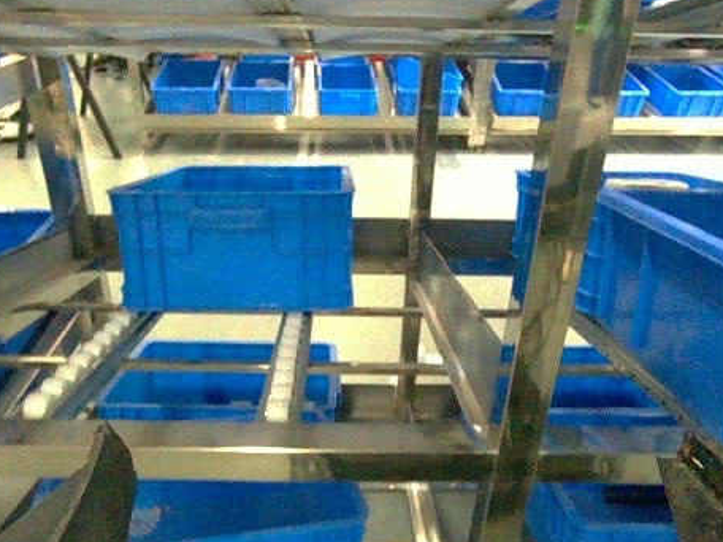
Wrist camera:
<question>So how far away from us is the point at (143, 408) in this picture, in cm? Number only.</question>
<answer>109.2</answer>
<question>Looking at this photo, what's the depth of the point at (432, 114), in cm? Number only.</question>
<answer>114.2</answer>
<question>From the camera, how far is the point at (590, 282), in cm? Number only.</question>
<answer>86.8</answer>
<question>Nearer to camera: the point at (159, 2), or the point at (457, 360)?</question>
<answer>point at (159, 2)</answer>
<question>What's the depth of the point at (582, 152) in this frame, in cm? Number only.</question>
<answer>43.4</answer>
